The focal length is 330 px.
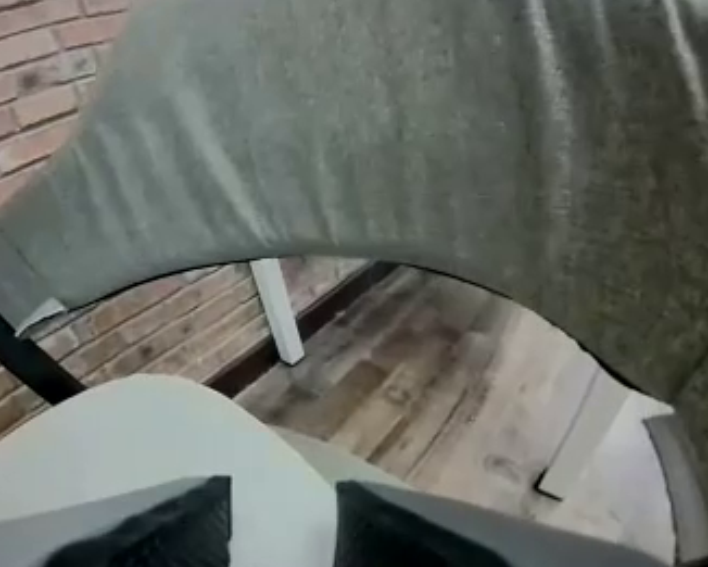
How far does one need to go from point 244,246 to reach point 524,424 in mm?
709

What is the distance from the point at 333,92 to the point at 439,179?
0.082m

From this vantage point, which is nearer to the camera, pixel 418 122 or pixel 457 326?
pixel 418 122

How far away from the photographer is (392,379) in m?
0.829

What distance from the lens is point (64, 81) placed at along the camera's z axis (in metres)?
0.389

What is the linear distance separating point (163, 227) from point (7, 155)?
1.453 feet

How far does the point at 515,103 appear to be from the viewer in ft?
0.403

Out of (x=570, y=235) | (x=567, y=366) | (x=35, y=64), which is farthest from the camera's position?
(x=567, y=366)

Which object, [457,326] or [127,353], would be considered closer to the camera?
[127,353]

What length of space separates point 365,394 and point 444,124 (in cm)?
72.8

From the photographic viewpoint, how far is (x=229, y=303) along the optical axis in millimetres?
763

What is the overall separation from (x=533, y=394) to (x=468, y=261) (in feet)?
2.397

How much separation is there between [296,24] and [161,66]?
0.372 feet

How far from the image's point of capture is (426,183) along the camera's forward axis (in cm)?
16.7

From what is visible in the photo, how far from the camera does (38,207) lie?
0.634 feet

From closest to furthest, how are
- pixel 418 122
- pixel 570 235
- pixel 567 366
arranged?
pixel 570 235 < pixel 418 122 < pixel 567 366

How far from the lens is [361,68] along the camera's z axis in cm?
16.8

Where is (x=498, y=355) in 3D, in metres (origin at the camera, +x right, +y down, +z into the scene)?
(0.390, 0.183, 0.864)

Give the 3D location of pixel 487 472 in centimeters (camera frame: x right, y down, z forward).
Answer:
(27.6, 35.7, 58.4)

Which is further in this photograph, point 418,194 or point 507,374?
point 507,374

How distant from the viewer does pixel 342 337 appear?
3.259 ft

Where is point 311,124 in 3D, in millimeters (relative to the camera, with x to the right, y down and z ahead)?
(-23, -99, 196)

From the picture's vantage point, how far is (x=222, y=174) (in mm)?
226
